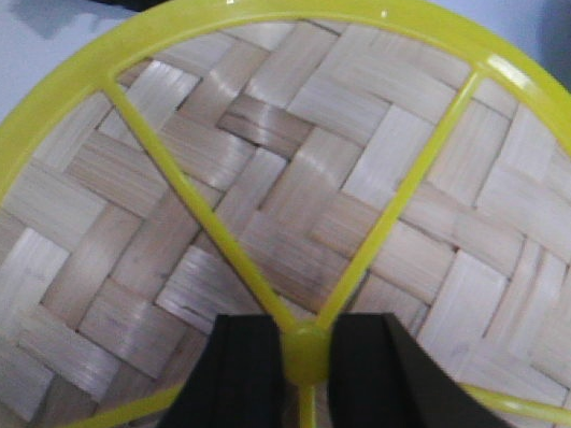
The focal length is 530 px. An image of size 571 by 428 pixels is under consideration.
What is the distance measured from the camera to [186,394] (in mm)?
87

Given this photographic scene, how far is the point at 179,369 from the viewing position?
0.415ft

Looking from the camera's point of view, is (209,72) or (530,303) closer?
(530,303)

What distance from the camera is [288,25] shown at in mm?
165

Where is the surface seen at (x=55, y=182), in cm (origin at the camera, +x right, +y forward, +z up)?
(-6.2, 14.5, 0.9)

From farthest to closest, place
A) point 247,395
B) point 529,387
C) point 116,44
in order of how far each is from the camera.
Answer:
1. point 116,44
2. point 529,387
3. point 247,395

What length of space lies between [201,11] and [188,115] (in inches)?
1.41

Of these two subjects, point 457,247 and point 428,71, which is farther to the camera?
point 428,71

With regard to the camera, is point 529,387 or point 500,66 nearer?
point 529,387

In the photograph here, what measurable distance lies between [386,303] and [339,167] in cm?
3.9

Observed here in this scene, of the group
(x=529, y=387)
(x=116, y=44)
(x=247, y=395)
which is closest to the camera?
(x=247, y=395)

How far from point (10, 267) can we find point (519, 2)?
468 mm

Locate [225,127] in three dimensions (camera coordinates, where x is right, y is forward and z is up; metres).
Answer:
(-0.017, 0.148, 0.024)

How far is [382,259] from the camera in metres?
0.134

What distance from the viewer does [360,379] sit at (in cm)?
9.5

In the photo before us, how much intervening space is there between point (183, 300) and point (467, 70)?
4.17 inches

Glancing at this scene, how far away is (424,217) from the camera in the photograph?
0.139 metres

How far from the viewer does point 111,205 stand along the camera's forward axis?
0.463 feet

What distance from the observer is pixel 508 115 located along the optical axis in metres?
0.155

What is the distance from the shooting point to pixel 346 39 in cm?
16.3

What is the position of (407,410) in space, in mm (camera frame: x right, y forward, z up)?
(19, 84, -31)

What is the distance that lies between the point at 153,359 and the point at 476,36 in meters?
0.130

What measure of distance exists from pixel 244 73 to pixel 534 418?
11.9cm
